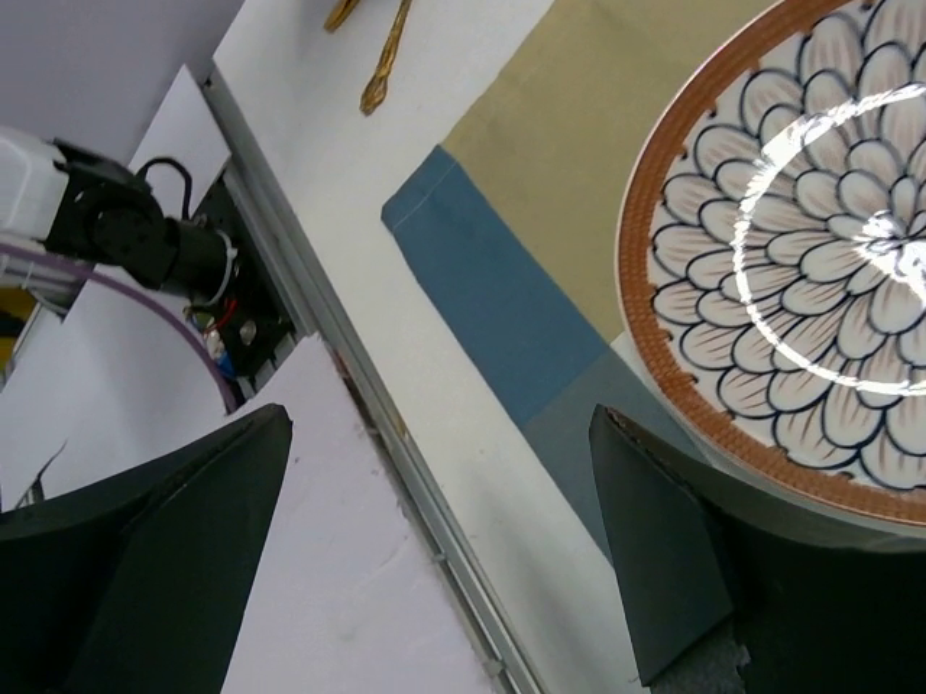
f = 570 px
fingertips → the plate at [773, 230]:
17.7 centimeters.
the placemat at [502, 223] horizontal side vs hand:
Right.
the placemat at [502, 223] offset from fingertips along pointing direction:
18.6 centimeters.
